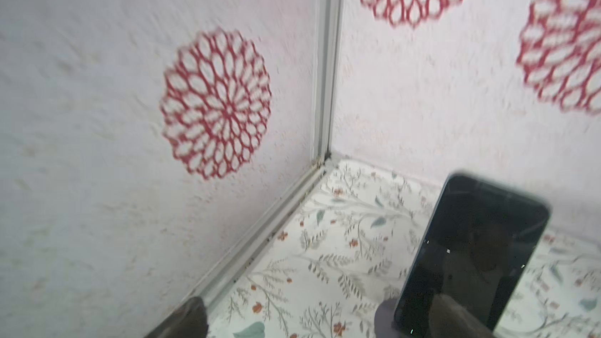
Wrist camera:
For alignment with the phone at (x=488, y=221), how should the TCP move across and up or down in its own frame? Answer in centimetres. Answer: Right: 13.1 cm, down: 2.6 cm
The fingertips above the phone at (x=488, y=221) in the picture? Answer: No
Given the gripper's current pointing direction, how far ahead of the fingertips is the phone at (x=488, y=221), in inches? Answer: 3.4 in
